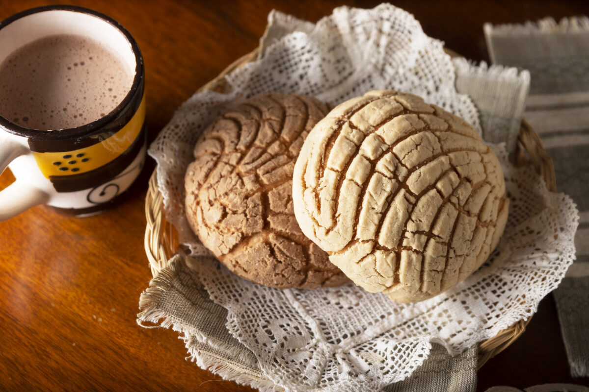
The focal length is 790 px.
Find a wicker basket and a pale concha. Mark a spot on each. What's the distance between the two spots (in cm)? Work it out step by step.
Wicker basket: pixel (168, 236), depth ~ 47.4 cm
Pale concha: pixel (398, 194), depth ~ 40.2 cm
Offset across the image ~ 13.1 cm
Depth offset = 47.4 - 40.2 = 7.2 cm
Total distance = sqrt(offset across the image**2 + depth offset**2) = sqrt(13.1**2 + 7.2**2) = 14.9 cm
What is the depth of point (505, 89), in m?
0.50
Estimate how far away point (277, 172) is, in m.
0.44
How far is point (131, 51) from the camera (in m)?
0.42
